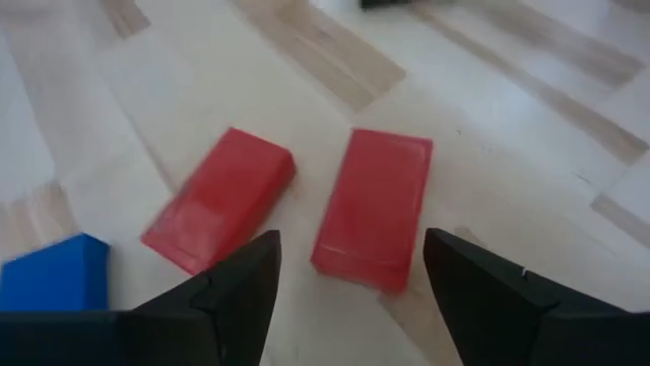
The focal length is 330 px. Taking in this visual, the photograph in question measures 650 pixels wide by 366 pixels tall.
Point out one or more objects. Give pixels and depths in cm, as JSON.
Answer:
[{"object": "red block", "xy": [373, 206], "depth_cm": 12.3}]

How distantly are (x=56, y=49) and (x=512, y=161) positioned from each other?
0.29 metres

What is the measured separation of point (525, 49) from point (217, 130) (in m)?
0.17

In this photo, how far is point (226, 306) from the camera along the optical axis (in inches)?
2.46

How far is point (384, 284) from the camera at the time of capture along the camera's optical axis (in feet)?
0.37

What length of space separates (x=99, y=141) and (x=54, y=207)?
4.0 cm

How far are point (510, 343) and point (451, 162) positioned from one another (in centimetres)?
9.3

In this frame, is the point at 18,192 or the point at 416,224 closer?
the point at 416,224

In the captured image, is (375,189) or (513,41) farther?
(513,41)

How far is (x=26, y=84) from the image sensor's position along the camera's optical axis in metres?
0.21

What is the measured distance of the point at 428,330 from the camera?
11.5 centimetres

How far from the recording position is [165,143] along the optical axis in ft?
0.56

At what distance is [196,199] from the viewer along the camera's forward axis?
0.13 metres

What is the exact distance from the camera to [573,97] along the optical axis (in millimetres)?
156

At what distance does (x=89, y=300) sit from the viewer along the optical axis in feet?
0.40

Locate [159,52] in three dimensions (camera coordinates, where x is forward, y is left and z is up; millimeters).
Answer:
(208, 107, 86)

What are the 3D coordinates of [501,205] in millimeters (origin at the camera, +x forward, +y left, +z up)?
(134, -71, -8)

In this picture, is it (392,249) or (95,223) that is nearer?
(392,249)
